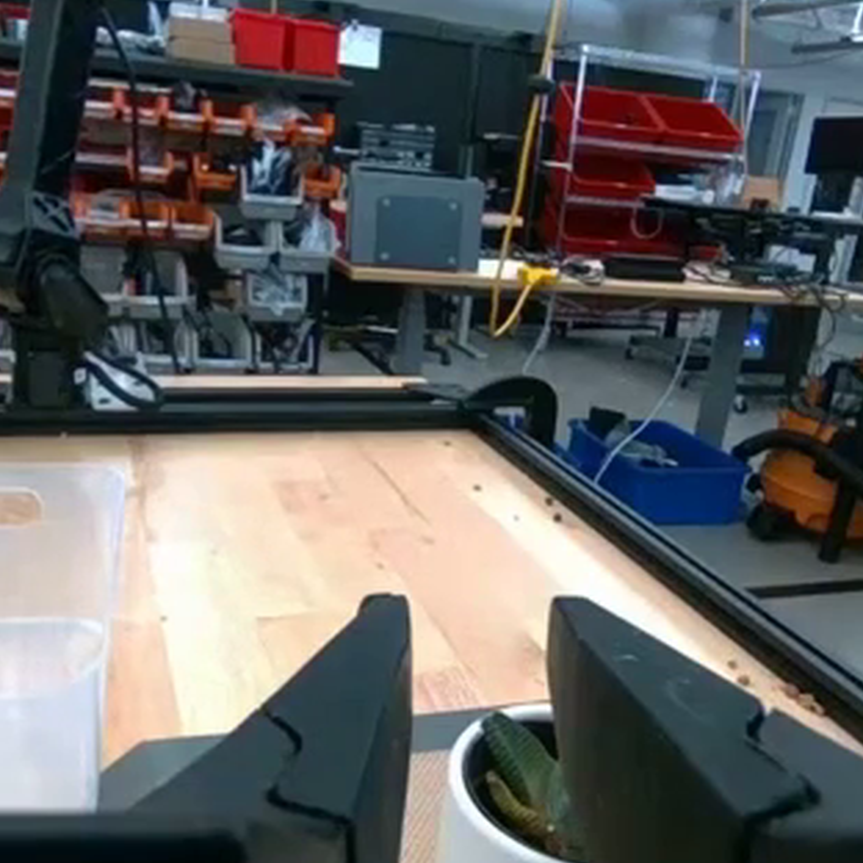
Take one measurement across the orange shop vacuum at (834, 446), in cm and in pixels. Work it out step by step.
Real span ~ 54.1 cm
Opposite edges: (826, 368), (845, 544)
Apparent span = sqrt((845 - 826)**2 + (544 - 368)**2) = 177 px
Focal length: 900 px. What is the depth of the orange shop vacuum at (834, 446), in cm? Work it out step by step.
Distance from the camera = focal length * real span / apparent span = 900 * 54.1 / 177 = 275.1 cm
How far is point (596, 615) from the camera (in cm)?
9.9
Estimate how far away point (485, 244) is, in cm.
302.2
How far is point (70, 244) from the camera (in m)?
0.678
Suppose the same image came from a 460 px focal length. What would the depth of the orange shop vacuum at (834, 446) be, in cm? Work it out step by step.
Distance from the camera = focal length * real span / apparent span = 460 * 54.1 / 177 = 140.6 cm
